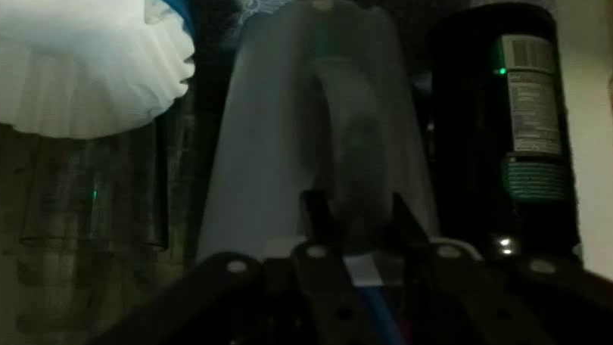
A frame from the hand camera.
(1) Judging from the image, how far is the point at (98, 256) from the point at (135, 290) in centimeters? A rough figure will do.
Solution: 4
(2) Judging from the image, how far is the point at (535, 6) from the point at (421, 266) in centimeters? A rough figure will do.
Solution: 25
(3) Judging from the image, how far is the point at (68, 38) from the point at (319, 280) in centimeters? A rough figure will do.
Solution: 23
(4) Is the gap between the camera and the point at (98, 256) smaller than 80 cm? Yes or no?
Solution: yes
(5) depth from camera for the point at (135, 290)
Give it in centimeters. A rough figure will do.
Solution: 39
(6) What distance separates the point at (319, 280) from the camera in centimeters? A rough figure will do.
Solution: 11
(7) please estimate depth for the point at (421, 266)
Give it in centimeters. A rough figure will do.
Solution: 13
